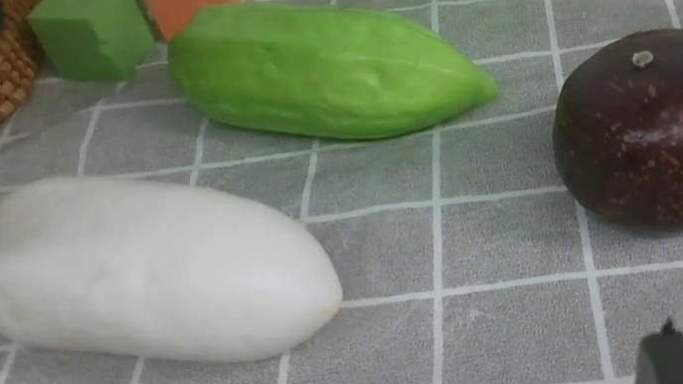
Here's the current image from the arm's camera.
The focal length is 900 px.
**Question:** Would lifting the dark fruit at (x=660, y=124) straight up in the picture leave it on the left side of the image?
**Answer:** no

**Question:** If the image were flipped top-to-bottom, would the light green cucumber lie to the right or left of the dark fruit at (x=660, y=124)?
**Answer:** left

